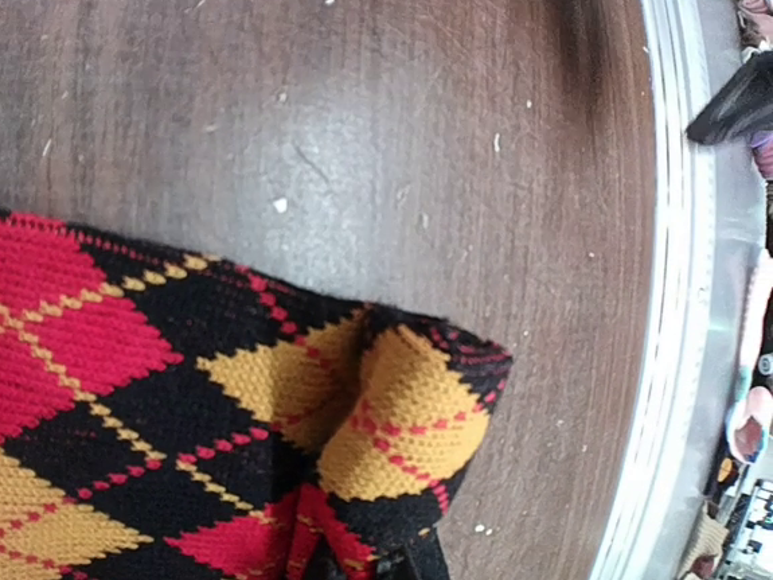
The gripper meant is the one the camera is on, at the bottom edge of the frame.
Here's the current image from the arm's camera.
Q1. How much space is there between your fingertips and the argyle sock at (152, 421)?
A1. 55 mm away.

